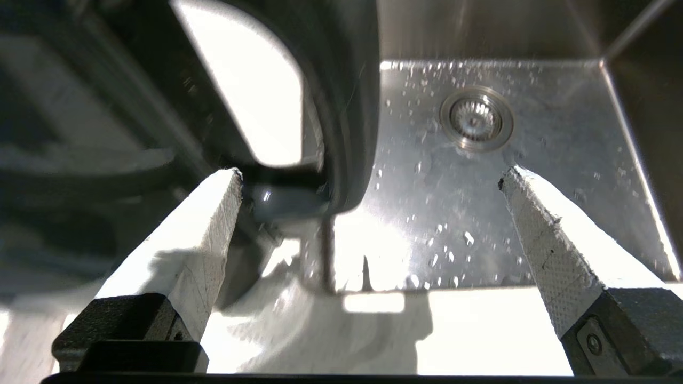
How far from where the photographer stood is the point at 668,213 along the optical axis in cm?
47.7

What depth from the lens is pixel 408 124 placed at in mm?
543

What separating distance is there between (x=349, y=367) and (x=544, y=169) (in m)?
0.443

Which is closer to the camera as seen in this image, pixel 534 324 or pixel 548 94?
pixel 534 324

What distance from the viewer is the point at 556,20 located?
495mm

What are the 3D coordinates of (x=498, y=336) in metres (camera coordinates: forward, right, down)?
(0.239, 0.109, 0.099)

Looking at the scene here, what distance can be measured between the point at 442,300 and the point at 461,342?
0.101ft

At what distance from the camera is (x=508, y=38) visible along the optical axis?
1.744ft

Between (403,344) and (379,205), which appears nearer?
(403,344)

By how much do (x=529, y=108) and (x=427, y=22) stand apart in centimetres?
21.5

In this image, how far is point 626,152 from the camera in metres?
0.523

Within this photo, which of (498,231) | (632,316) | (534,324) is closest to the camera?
(632,316)

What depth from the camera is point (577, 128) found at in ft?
1.770

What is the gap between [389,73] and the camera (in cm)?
56.9

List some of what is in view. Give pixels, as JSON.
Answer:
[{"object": "electric kettle", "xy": [352, 110]}]

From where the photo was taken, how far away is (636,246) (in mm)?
479

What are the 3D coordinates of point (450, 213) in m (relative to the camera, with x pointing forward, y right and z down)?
(0.498, 0.156, 0.025)

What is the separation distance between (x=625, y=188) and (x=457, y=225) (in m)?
0.262
